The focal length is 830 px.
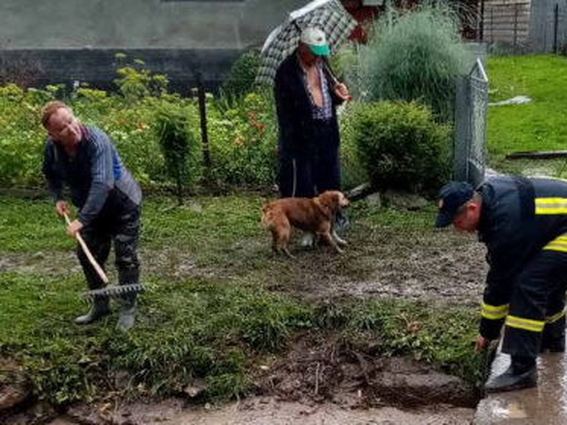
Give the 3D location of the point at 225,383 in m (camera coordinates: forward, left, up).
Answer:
(5.04, 0.34, -1.02)

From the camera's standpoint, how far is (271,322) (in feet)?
17.7

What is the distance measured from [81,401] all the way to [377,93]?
5.51 meters

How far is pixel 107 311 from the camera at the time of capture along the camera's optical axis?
18.8 feet

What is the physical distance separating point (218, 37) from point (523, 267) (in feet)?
39.1

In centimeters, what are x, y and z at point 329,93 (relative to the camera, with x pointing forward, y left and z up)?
(705, -39, 101)

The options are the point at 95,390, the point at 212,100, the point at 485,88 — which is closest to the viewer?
the point at 95,390

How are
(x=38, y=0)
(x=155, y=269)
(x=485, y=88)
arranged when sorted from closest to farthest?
(x=155, y=269) < (x=485, y=88) < (x=38, y=0)

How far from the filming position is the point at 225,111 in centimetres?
1128

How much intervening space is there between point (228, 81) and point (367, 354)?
9167 millimetres

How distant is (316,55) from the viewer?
22.2 ft

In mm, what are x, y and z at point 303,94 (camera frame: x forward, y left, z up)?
(6902, -166, 975)

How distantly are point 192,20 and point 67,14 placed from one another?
7.05ft

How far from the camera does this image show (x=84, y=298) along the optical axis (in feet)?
18.7

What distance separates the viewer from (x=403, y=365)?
5063 millimetres

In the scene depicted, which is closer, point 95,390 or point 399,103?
point 95,390

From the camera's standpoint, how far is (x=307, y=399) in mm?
4959

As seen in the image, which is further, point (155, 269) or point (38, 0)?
point (38, 0)

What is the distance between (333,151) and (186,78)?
8429 mm

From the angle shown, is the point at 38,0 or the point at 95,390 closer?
the point at 95,390

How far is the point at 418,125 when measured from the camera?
8.22 m

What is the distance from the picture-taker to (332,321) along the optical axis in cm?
552

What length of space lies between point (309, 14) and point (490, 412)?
4364mm
